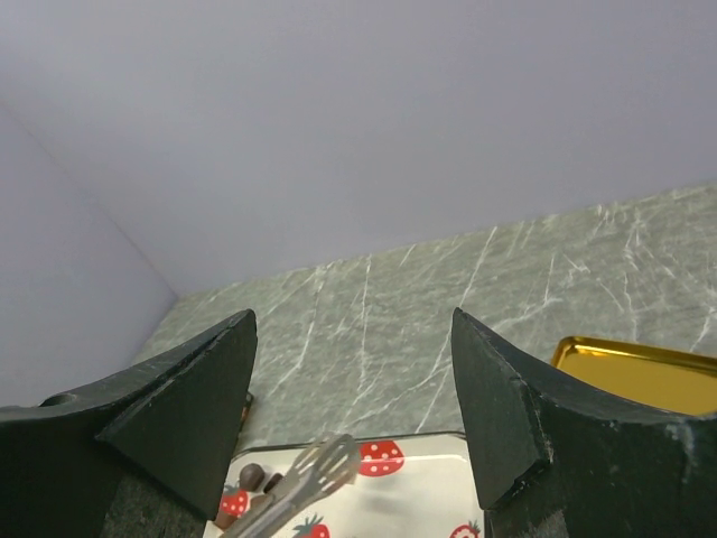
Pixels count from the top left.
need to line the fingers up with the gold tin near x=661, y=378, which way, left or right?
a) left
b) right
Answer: b
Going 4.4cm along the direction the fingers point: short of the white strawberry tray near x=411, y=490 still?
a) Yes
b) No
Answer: b
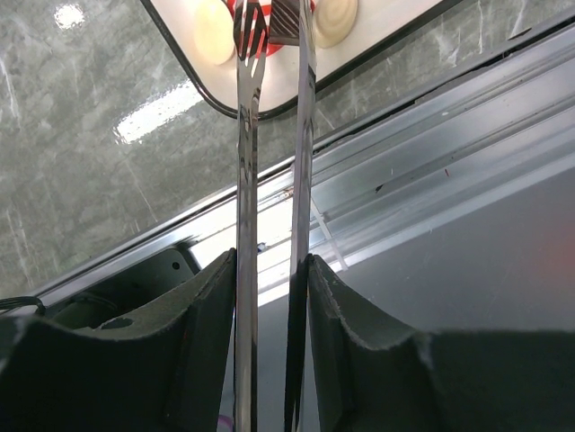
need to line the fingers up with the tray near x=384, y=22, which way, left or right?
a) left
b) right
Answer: b
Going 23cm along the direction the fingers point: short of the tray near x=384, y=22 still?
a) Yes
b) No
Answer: b
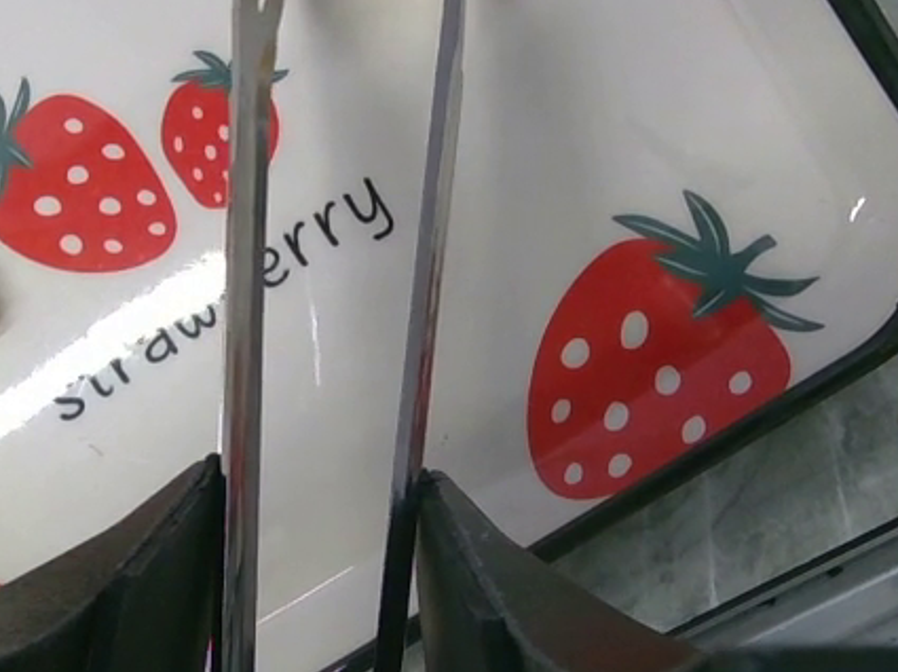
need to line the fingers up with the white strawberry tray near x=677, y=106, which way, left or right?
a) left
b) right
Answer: b
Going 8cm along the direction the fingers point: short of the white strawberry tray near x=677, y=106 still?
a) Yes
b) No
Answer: a
